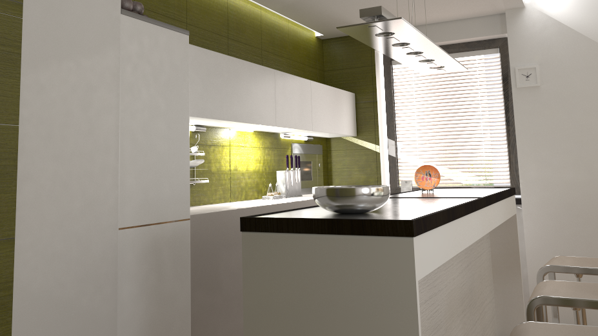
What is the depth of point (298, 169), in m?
4.91
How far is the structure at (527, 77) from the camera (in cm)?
491.1
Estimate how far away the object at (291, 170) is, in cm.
479.6
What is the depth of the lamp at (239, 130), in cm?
444.6
